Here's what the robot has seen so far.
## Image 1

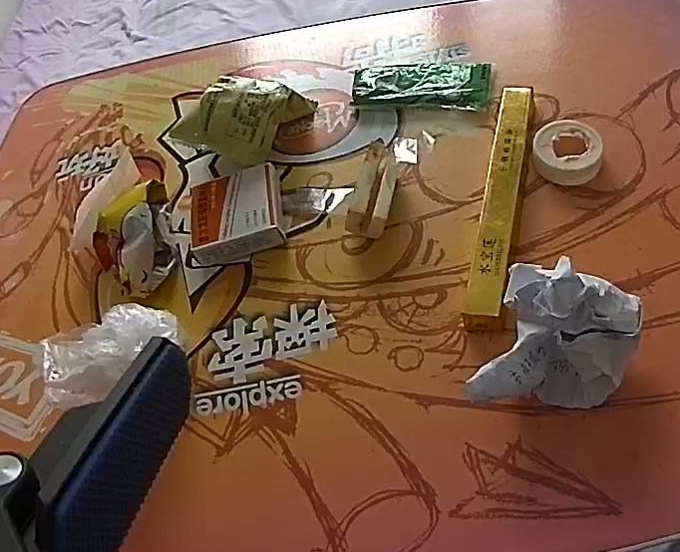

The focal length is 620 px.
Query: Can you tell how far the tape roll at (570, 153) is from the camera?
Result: Its depth is about 31.9 cm.
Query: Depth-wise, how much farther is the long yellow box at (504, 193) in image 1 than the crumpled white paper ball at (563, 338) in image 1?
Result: 7.4 cm more distance.
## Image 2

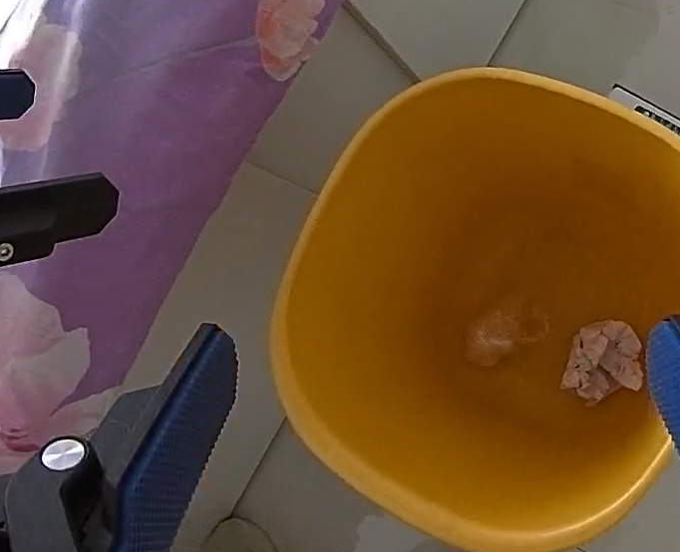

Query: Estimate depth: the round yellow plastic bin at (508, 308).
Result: I'd estimate 47.1 cm.
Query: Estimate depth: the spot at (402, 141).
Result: Roughly 32.9 cm.
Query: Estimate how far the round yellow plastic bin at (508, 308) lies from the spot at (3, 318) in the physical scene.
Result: It's about 36.3 cm.
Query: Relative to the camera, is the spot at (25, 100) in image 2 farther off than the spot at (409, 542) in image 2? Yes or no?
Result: No.
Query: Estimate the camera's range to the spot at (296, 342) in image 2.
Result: Around 32.5 cm.
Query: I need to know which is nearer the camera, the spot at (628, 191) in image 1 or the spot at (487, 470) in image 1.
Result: The spot at (487, 470) in image 1 is closest.
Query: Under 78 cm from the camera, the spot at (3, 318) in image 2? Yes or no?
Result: Yes.
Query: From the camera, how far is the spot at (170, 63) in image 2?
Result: 30.8 cm or so.
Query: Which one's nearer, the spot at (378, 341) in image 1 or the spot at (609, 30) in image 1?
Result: The spot at (378, 341) in image 1, it seems.
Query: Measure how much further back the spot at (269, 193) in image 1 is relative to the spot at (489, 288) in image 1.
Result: It's 5.8 cm farther away.
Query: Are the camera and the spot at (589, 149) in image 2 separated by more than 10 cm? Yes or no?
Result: Yes.
